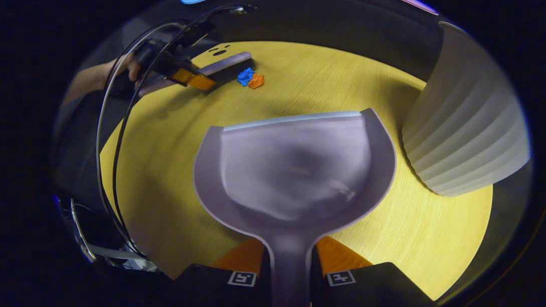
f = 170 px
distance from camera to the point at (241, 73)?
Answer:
11.7 inches.
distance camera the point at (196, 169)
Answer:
6.1 inches.
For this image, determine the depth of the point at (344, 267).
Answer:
2.5 inches.
